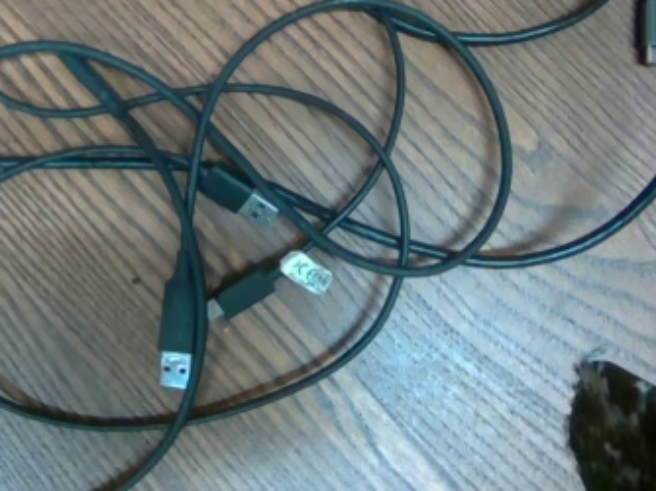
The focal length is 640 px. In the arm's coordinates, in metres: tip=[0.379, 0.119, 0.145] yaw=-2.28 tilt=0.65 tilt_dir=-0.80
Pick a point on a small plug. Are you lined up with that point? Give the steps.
Small plug: pixel (226, 189)
Where the gripper would land if lowered straight down: (238, 327)
Offset right in the image ≈ -0.005 m
Offset up in the image ≈ 0.051 m
Image right, in the arm's axes = (cos(yaw), sin(yaw)) = (cos(-2.28), sin(-2.28)) = (-0.651, -0.759)
Image up, in the arm's axes = (-sin(yaw), cos(yaw)) = (0.759, -0.651)
Move = offset right × image right + offset up × image up = -0.005 × (-0.651, -0.759) + 0.051 × (0.759, -0.651) = (0.042, -0.029) m
Goal = tip + move = (0.379, 0.119) + (0.042, -0.029) = (0.421, 0.090) m
Distance to move = √(0.042² + (-0.029)²) = 0.051 m
Lined up (within 0.02 m)? 0.051 ≥ 0.02, so no
